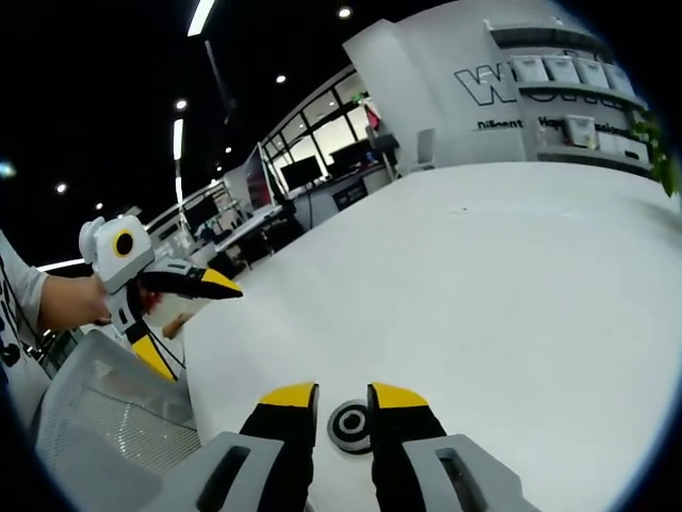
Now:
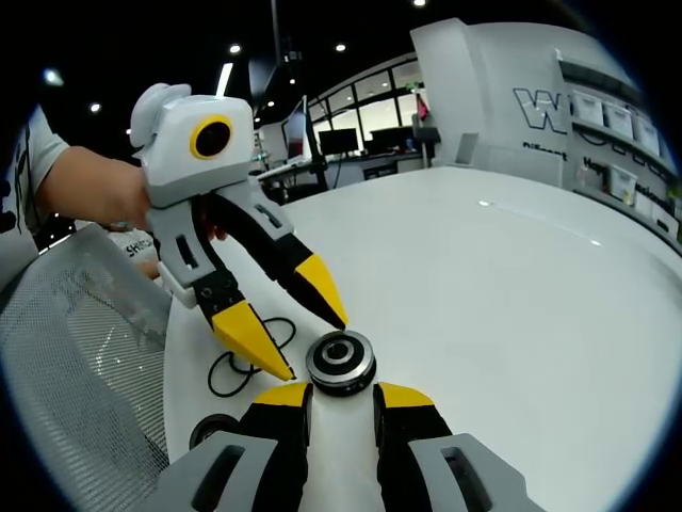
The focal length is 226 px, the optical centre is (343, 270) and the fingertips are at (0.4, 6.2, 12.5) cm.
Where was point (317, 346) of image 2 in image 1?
[334, 416]
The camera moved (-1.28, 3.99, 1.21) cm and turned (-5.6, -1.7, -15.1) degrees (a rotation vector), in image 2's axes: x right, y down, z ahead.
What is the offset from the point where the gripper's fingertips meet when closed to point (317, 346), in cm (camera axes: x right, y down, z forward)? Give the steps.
Match in image 1: (334, 416)
Lens distortion: too large to triangulate
Depth by eye ≈ 13.7 cm
Right of the camera ≈ -1.7 cm
Down from the camera ≈ 4.7 cm
Offset = (right, down, depth) − fingertips = (-1.7, 4.7, 13.7) − (0.4, 6.2, 12.5) = (-2.1, -1.5, 1.2) cm
Between the fingers? maybe
